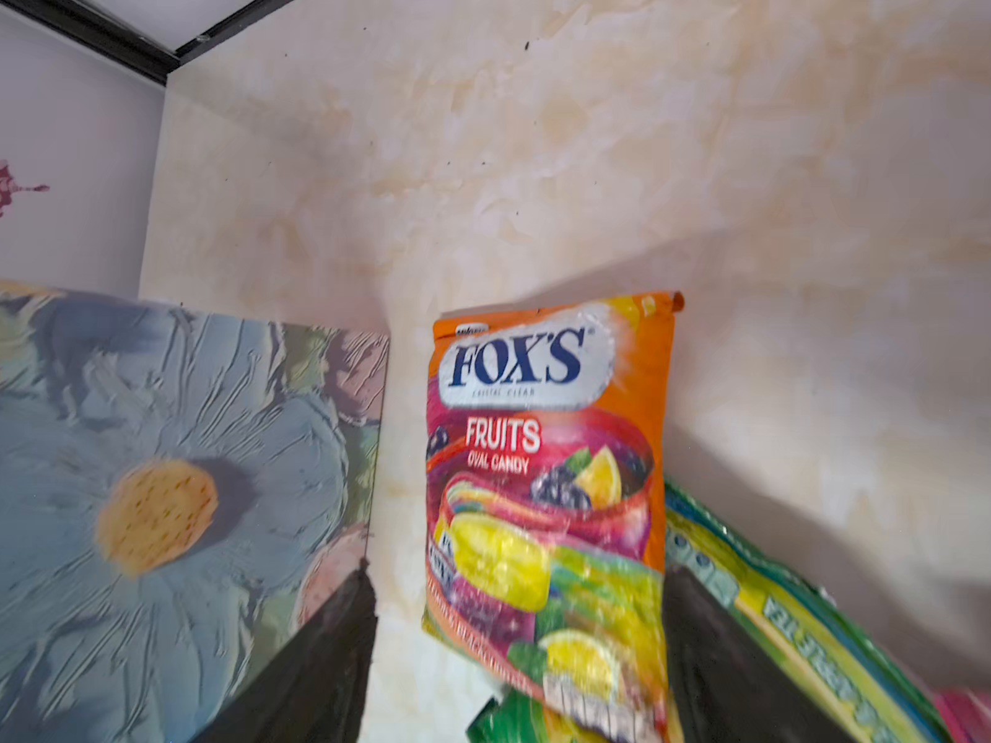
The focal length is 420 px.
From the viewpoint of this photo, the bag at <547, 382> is 15.5cm away.
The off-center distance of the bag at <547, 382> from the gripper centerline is 1.3cm right.
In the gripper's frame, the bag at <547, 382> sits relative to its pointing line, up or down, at 0.8cm up.
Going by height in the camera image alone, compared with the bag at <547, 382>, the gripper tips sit lower.
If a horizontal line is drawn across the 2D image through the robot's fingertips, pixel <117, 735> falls below it.
